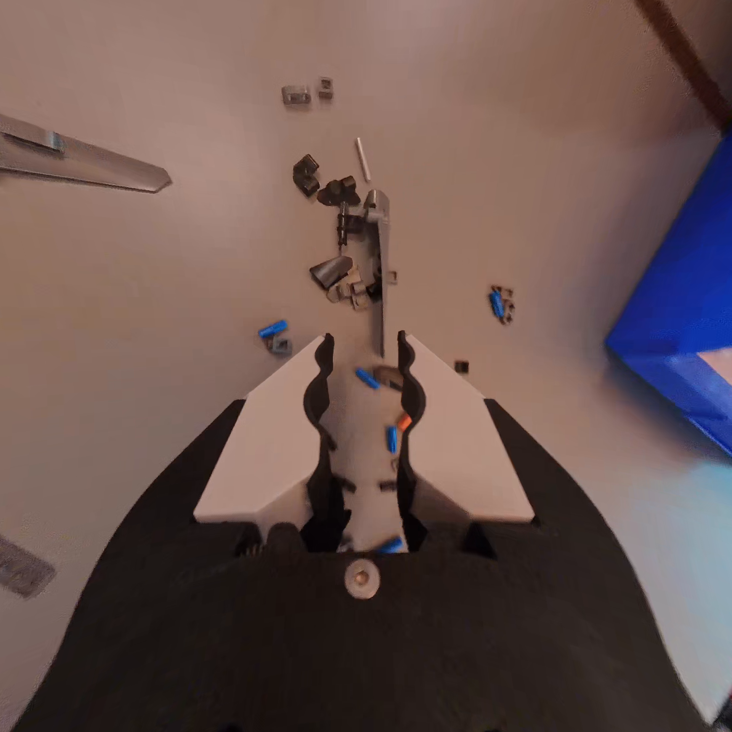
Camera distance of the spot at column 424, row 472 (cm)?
7.1
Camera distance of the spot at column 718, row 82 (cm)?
23.0
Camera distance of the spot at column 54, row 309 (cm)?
15.1
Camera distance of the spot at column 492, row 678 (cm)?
4.0
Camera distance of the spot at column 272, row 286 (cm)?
17.2
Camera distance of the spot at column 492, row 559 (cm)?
5.6
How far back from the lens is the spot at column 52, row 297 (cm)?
15.1
